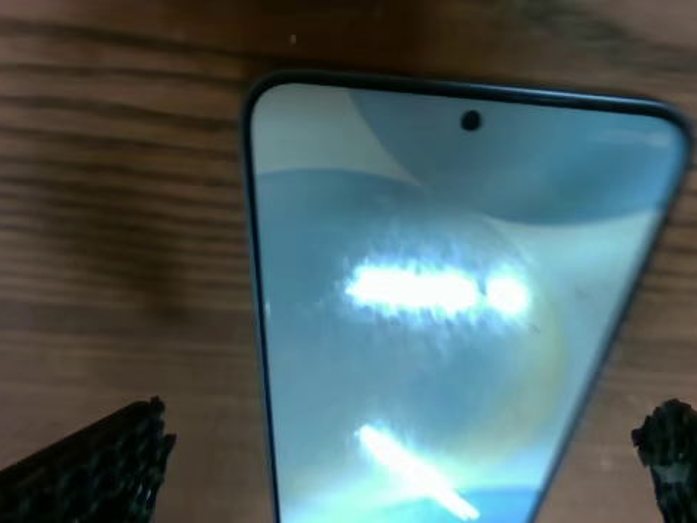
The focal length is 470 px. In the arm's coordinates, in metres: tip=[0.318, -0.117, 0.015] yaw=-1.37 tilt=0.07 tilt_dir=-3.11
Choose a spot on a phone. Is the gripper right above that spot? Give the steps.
Phone: at (458, 201)
Going straight down, the gripper lands at: (387, 349)
Error right in the picture ≈ 0.014 m
Error up in the picture ≈ 0.040 m
Picture right, in the arm's axes = (cos(yaw), sin(yaw)) = (cos(-1.37), sin(-1.37)) = (0.199, -0.980)
Picture up, in the arm's axes = (-sin(yaw), cos(yaw)) = (0.980, 0.199)
Move = error right · picture right + error up · picture up = 0.014 · (0.199, -0.980) + 0.040 · (0.980, 0.199) = (0.042, -0.006) m
New position = tip + move = (0.318, -0.117) + (0.042, -0.006) = (0.360, -0.123) m
Distance to move = √(0.042² + (-0.006)²) = 0.042 m
Lined up (within 0.02 m)? 0.042 ≥ 0.02, so no
